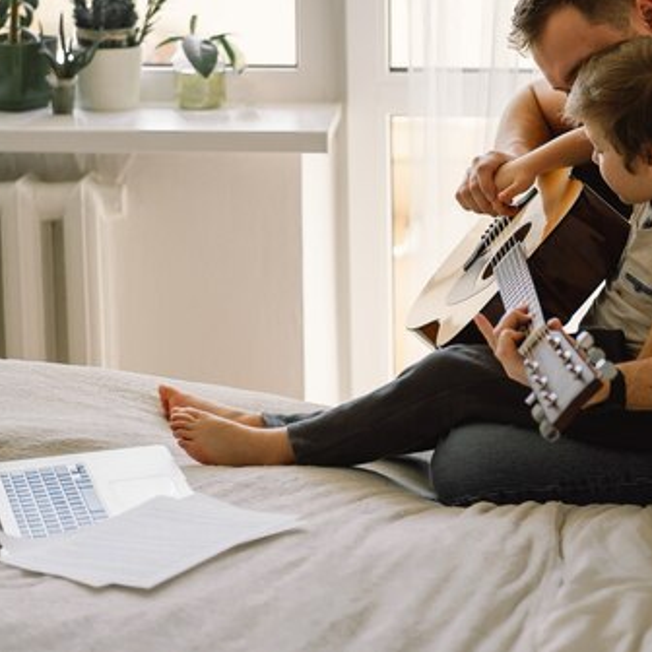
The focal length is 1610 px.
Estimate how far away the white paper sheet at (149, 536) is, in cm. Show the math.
Opposite edges: (0, 557), (299, 523)
Physical size ≈ 30.5 cm
Apparent size = √((299 − 0)² + (557 − 523)²) = 301 px
Distance = focal length × physical size ÷ apparent size = 1610 × 30.5 ÷ 301 = 163.1 cm
